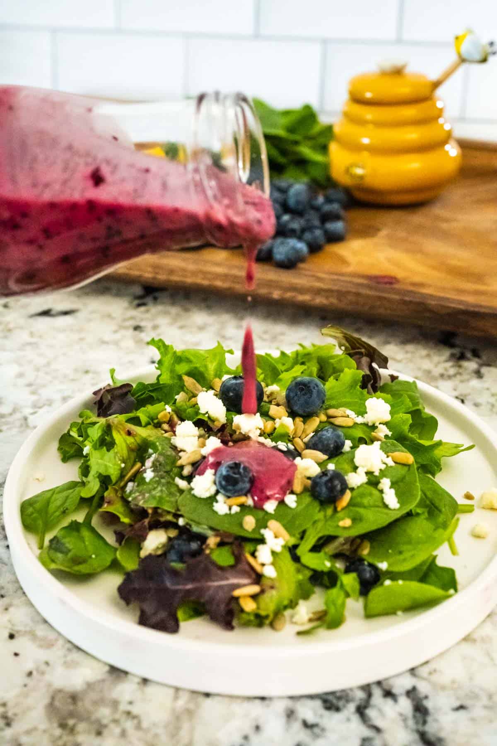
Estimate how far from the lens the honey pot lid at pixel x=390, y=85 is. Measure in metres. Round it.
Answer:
1.00
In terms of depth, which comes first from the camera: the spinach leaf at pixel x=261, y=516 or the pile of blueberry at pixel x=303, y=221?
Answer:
spinach leaf
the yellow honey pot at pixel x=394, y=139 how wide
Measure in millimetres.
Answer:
107
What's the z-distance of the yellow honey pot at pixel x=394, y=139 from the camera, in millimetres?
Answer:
996
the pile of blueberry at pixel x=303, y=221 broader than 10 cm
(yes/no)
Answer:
no
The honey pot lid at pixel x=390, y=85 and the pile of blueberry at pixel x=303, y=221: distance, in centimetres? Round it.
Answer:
15
